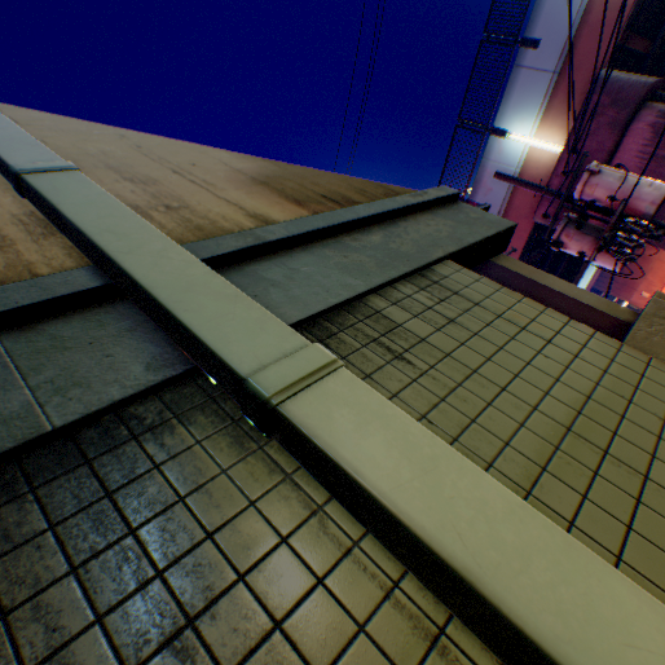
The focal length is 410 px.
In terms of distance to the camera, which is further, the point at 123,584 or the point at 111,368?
the point at 111,368

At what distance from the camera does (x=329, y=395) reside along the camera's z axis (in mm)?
1227

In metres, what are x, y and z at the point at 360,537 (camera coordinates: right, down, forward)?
(0.08, 0.57, 1.16)

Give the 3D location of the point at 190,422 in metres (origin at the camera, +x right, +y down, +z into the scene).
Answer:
(-0.47, 0.30, 1.38)

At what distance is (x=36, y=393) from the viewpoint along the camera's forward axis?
1.34m

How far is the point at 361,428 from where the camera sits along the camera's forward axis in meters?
1.14

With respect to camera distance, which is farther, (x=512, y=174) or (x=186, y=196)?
(x=512, y=174)

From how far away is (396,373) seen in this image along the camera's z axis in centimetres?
174

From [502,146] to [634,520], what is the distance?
15.0 metres

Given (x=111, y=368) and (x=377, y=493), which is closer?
(x=377, y=493)

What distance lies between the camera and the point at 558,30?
11666 mm

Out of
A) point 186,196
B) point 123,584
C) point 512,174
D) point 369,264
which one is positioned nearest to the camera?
point 123,584

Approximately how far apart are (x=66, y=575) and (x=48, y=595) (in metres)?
0.05

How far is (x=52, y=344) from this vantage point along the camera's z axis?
152cm

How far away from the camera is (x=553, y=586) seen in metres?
0.88

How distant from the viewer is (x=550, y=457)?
1499mm

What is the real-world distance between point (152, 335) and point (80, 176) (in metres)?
1.30

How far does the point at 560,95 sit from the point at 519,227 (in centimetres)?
405

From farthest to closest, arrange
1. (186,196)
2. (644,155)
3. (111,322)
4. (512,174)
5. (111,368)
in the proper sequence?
1. (512,174)
2. (644,155)
3. (186,196)
4. (111,322)
5. (111,368)

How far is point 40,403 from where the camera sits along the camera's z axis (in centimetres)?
131

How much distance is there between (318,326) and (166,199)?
169 cm

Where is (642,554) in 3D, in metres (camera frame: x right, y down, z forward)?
(0.92, 0.66, 1.25)

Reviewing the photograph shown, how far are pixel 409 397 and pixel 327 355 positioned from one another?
46 centimetres
